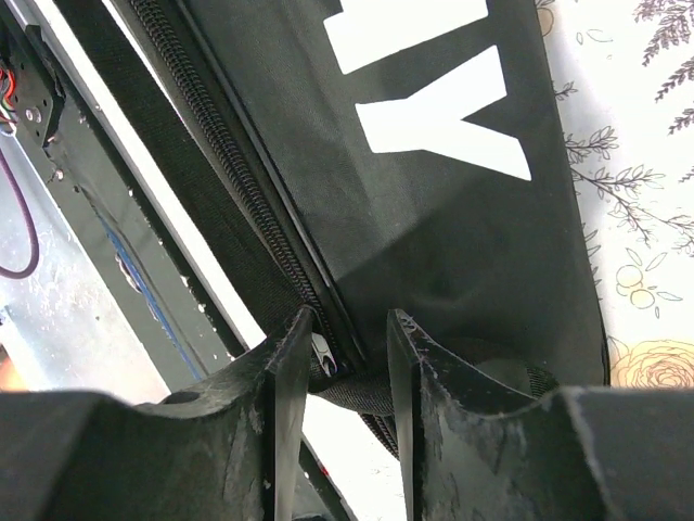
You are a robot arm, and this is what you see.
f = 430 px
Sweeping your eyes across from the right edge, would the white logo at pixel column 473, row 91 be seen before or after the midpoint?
before
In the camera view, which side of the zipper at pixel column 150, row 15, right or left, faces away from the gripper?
left
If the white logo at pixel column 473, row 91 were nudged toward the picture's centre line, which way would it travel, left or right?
left
